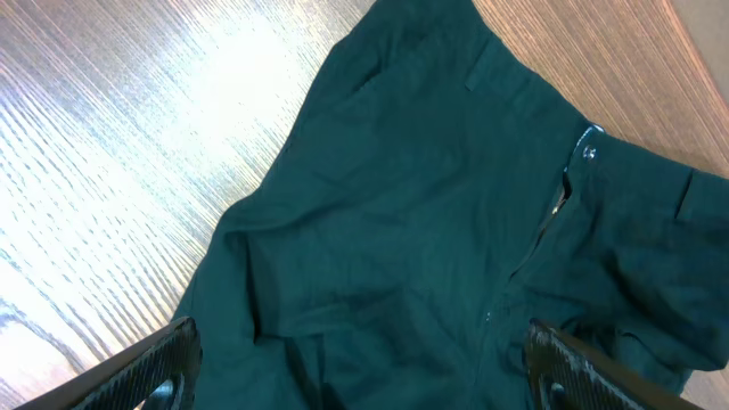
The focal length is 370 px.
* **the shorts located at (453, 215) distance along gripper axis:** 215 millimetres
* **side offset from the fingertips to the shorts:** 77 millimetres to the right
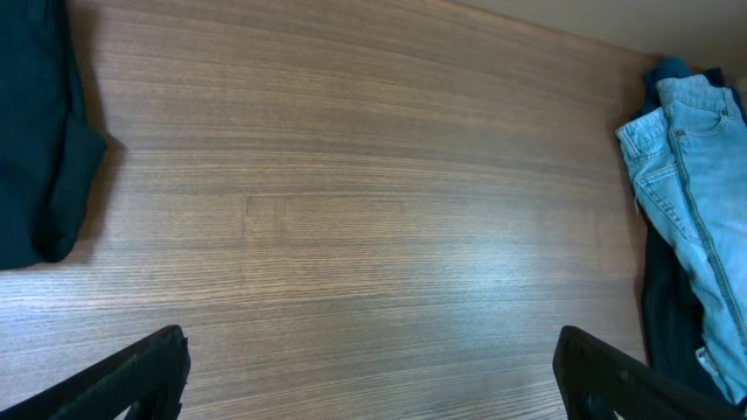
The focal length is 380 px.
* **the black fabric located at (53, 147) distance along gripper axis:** 207 millimetres
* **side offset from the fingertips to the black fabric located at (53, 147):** 246 millimetres to the left
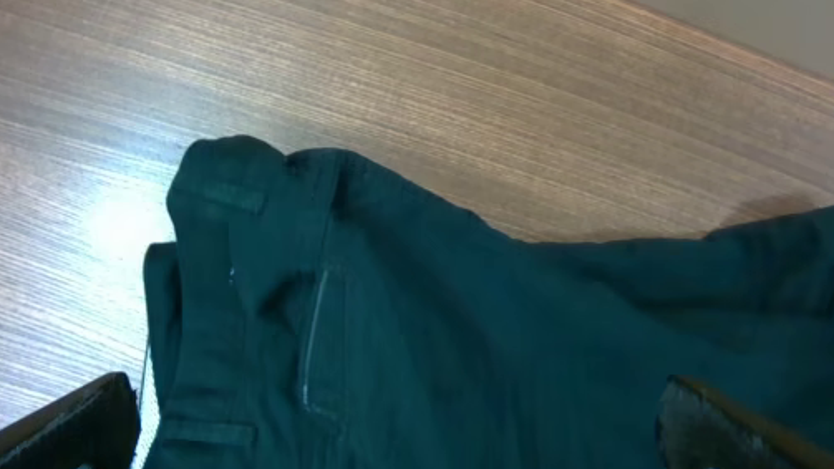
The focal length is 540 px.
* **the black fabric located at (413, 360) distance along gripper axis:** 182 millimetres
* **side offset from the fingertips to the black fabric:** 7 millimetres to the right
